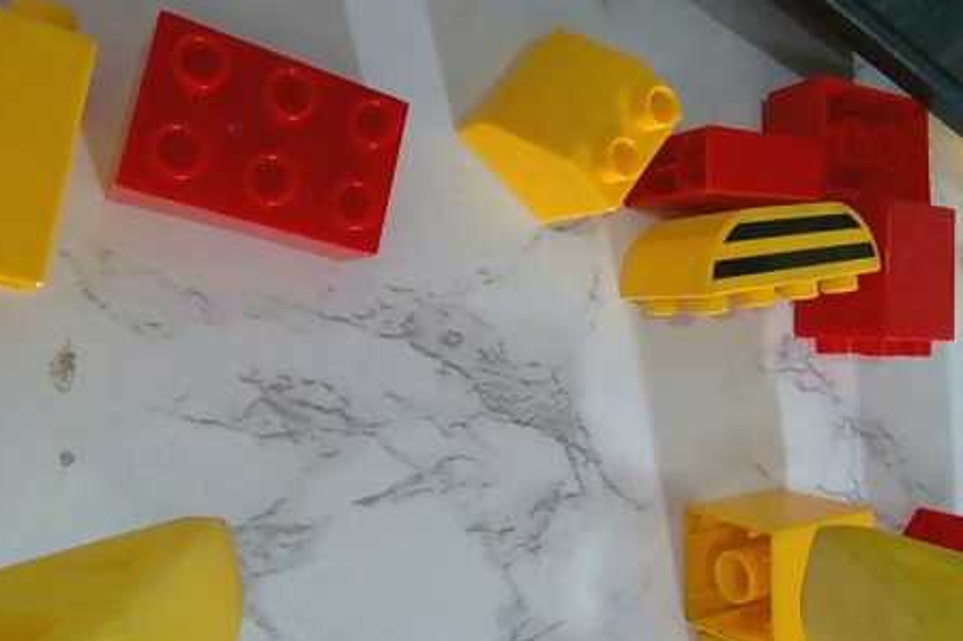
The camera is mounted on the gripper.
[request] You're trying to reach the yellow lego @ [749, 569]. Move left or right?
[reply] Right.
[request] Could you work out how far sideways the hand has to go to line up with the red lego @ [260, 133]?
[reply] Left by 47 mm.
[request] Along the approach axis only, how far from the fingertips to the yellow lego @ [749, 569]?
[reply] 81 mm.
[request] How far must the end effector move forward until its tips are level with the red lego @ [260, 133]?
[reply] 75 mm.
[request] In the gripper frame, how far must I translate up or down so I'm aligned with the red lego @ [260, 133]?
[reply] Up by 26 mm.
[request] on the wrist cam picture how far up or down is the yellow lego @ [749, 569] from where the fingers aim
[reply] Down by 87 mm.
